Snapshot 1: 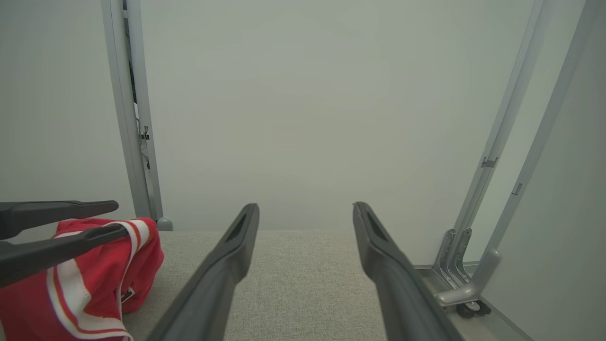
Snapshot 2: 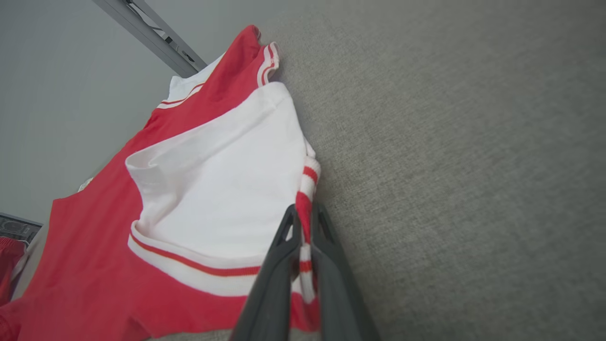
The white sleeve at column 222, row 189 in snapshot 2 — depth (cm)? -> approximately 14.4 centimetres
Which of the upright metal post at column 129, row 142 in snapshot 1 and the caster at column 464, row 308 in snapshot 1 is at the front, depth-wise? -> the upright metal post
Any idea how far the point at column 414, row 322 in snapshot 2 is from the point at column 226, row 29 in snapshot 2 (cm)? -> approximately 64.1 centimetres
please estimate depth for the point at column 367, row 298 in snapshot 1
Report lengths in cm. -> approximately 31.1 centimetres
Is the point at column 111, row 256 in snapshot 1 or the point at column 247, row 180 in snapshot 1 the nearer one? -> the point at column 111, row 256 in snapshot 1
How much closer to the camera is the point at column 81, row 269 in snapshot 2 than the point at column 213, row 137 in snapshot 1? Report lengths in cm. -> 40.8 centimetres
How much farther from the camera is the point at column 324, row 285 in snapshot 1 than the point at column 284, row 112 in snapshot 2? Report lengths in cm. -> 18.1 centimetres
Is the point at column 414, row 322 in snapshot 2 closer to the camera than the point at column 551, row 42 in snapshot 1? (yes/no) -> yes
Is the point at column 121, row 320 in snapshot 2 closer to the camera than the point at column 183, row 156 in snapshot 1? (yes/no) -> yes
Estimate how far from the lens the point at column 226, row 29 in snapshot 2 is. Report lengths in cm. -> approximately 52.2 centimetres
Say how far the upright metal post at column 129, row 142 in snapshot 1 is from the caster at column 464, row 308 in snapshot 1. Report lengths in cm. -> approximately 106.0 centimetres
